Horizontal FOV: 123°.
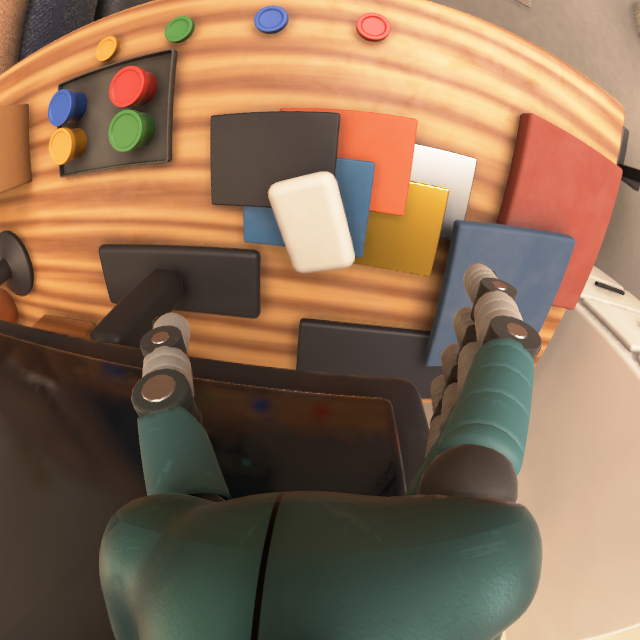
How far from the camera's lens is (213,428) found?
162 mm

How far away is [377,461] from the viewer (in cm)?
15.5

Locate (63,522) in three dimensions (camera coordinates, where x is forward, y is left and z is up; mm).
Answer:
(87, 134, -106)

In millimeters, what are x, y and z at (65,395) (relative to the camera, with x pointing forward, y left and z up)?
(155, 184, -55)

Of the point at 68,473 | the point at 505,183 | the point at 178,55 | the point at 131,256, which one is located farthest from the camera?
the point at 131,256

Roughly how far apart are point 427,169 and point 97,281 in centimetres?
55.5

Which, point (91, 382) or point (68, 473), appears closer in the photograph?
point (68, 473)

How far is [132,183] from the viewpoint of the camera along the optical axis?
1.105 ft

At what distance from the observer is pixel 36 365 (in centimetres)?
16.8

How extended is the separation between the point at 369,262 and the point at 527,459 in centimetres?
66.6

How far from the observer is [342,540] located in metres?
0.03

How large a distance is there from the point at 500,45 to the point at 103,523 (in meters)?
0.58

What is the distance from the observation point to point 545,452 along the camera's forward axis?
516mm

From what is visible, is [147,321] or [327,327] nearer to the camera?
[147,321]

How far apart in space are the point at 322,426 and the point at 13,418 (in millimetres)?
229

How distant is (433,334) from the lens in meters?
0.42

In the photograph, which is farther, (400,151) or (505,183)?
(505,183)

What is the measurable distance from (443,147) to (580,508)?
0.72m

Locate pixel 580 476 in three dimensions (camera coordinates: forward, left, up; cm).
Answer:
(38.6, -54.1, -32.5)

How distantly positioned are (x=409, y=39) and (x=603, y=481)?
78.6 cm

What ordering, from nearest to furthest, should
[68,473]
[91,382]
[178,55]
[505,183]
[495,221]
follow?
1. [68,473]
2. [91,382]
3. [178,55]
4. [505,183]
5. [495,221]

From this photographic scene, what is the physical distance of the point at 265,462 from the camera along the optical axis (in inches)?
5.84

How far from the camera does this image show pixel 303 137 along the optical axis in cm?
28.8
